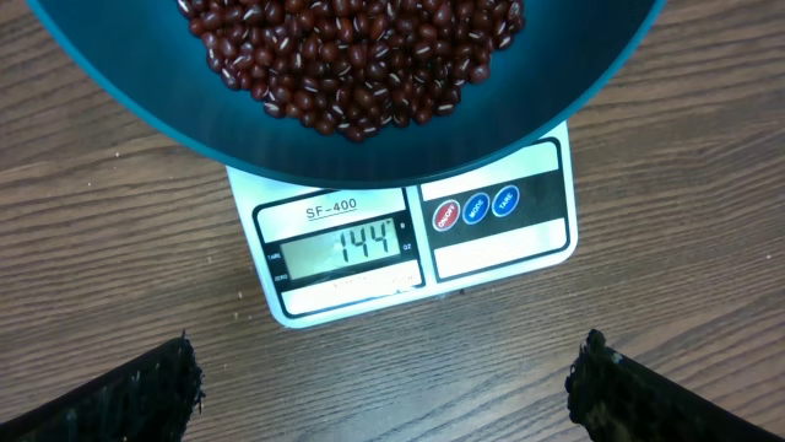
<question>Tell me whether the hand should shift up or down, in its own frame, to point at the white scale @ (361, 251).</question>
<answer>down</answer>
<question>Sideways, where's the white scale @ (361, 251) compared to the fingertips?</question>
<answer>left 1.5 centimeters</answer>
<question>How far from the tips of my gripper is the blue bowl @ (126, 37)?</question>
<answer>11.3 centimeters</answer>
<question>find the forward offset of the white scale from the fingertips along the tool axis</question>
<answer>8.9 centimeters</answer>
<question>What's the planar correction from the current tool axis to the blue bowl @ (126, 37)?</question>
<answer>left 7.3 centimeters; up 7.0 centimeters</answer>
